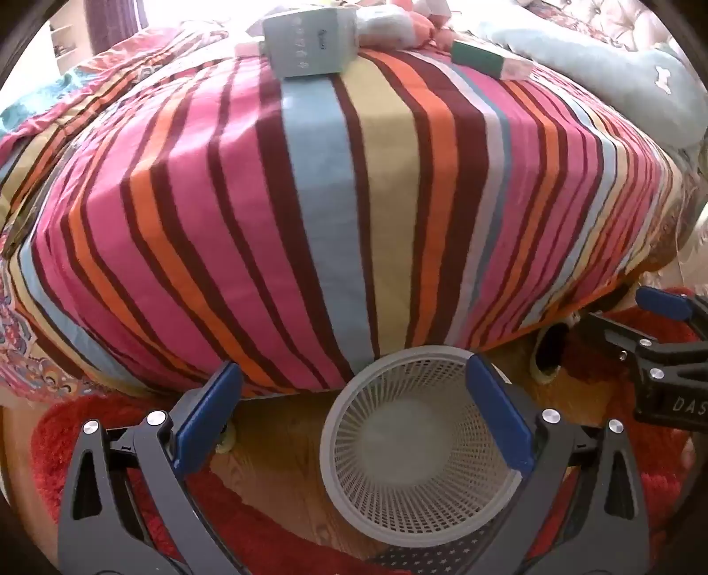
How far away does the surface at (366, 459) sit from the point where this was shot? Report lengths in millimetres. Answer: 419 millimetres
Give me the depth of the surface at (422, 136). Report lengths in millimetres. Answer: 126 millimetres
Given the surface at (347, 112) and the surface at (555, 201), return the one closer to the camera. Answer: the surface at (347, 112)
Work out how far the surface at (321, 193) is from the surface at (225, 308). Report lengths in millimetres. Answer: 105 millimetres
